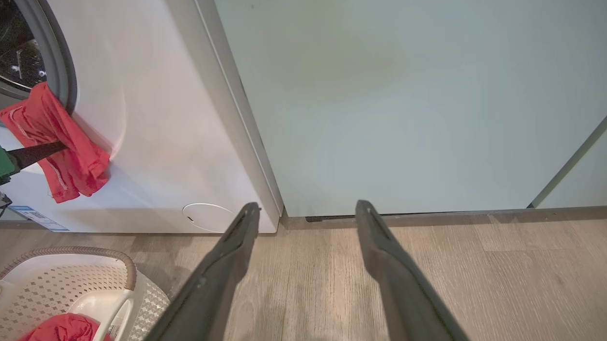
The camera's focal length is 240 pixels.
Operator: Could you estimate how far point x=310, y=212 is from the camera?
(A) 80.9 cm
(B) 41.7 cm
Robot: B
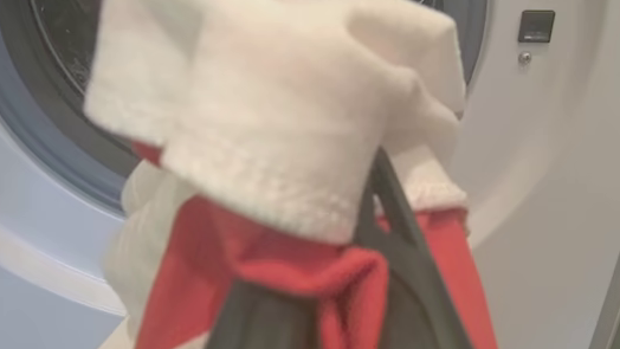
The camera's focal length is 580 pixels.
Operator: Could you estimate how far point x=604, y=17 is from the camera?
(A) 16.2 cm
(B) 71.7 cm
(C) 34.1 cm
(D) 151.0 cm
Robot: C
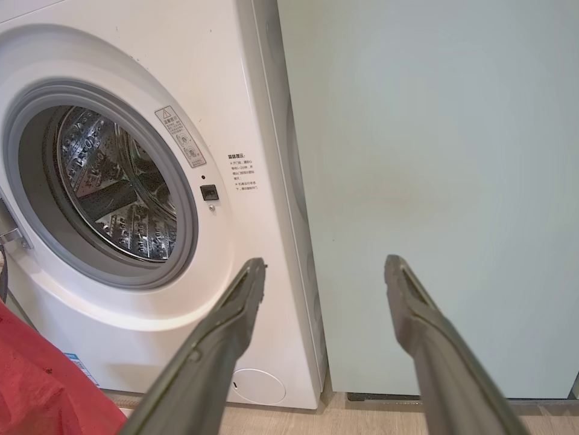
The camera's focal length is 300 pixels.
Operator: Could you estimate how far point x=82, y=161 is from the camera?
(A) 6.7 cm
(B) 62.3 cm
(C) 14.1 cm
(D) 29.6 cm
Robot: B
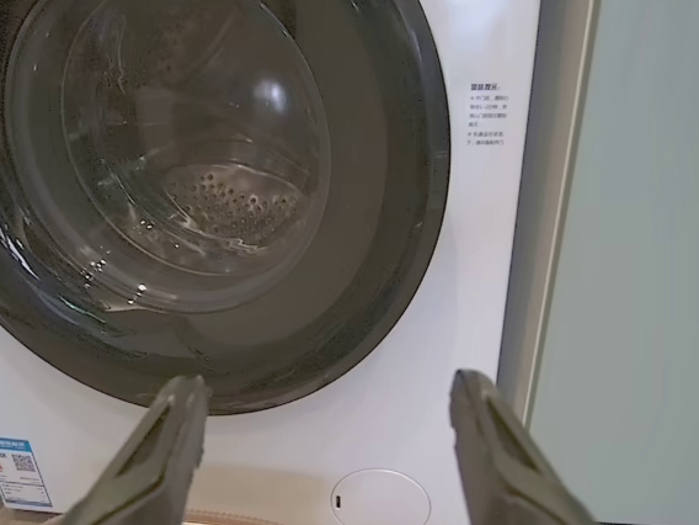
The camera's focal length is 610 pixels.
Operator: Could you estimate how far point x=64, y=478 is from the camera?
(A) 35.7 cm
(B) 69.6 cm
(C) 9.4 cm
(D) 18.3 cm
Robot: B
